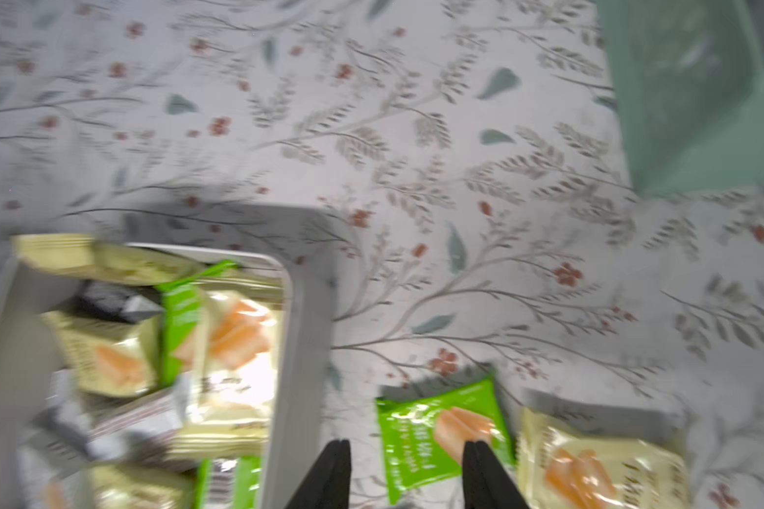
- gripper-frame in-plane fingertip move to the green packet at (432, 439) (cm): 1.2 right, then 7.5 down
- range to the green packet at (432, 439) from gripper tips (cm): 10.0
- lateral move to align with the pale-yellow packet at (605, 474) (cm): 10.0 right
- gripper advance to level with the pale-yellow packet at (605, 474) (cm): 4.6
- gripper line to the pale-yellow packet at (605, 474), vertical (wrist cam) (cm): 7.6 down
